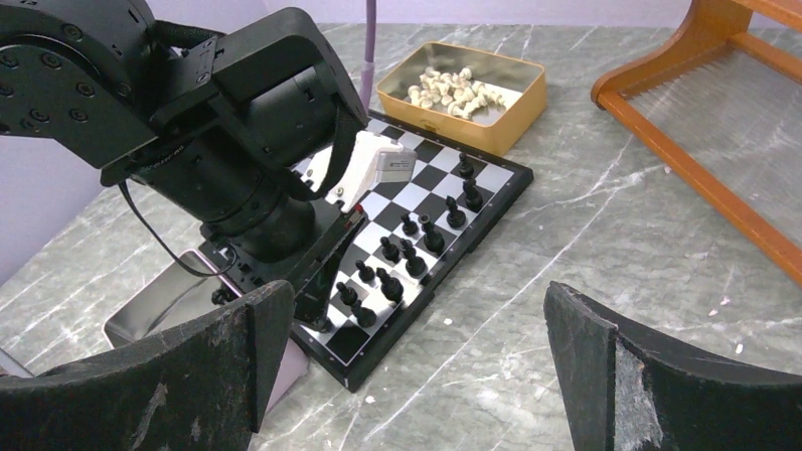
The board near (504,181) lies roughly thirty-three centimetres from the fingertips.
